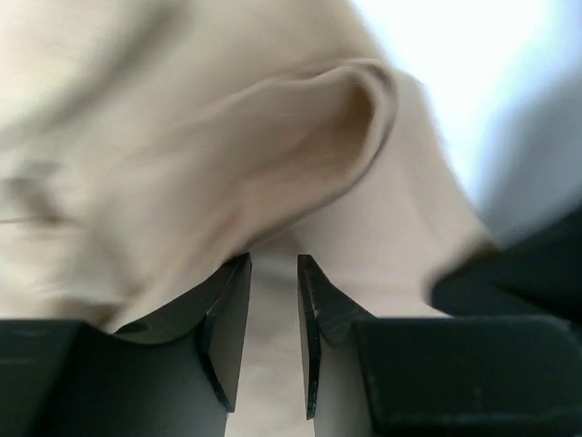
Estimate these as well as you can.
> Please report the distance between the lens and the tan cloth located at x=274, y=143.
13.9 centimetres
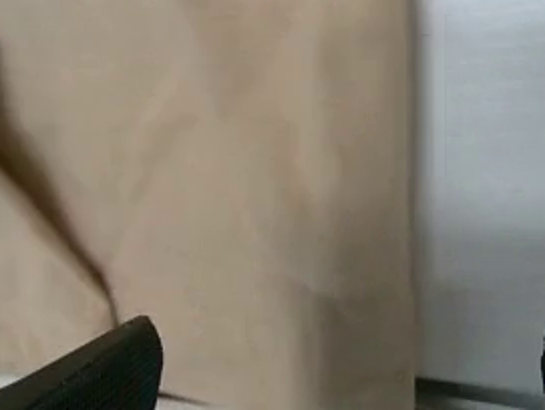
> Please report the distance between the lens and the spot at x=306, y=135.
17.2 centimetres
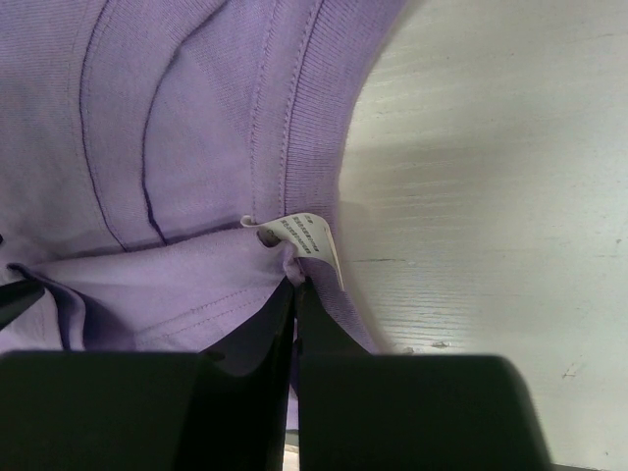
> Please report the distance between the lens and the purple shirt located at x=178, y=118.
11.4 centimetres
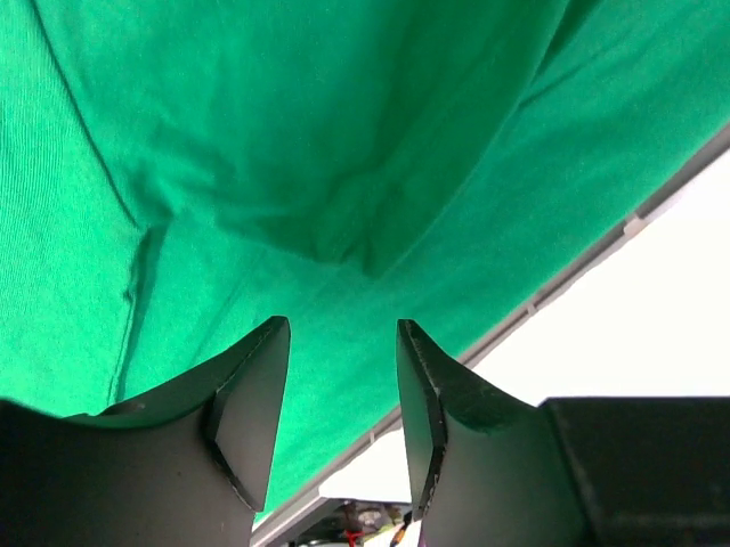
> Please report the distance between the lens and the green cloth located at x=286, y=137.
12.4 centimetres
